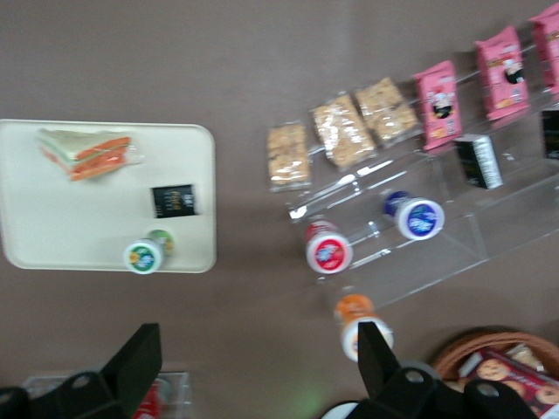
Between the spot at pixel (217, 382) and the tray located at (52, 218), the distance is 17.5 in.
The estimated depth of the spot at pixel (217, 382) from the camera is 26.7 in.
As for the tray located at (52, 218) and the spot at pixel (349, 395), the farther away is the spot at pixel (349, 395).
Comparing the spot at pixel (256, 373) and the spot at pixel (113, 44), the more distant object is the spot at pixel (256, 373).
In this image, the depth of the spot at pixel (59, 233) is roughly 23.9 in.
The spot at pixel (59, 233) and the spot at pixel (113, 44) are 13.6 in apart.
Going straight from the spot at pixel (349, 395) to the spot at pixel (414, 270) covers 11.7 in.
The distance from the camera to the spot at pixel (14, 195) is 23.2 in.
